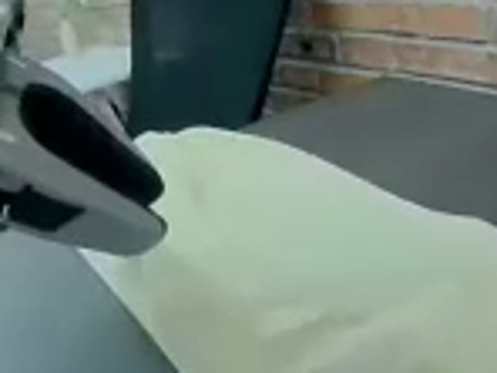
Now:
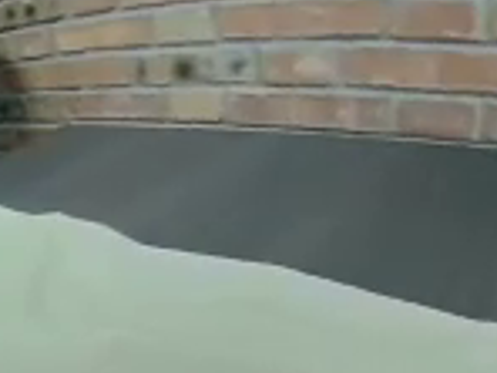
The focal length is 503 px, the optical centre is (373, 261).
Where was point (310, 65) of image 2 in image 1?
out of view
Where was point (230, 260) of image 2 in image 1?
out of view
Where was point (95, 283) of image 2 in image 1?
out of view
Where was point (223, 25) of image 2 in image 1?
out of view
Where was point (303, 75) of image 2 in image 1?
out of view
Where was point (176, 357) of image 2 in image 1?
out of view
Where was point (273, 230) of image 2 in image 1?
out of view
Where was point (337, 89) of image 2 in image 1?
out of view
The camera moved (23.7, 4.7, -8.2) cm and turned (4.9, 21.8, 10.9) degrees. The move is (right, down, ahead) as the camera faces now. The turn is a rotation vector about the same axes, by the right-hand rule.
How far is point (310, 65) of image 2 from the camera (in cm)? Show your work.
Same point in image 1: out of view, so can't triangulate
Estimated depth ≈ 62.0 cm
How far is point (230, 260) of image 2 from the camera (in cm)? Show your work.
Same point in image 1: out of view, so can't triangulate
Estimated depth ≈ 37.7 cm
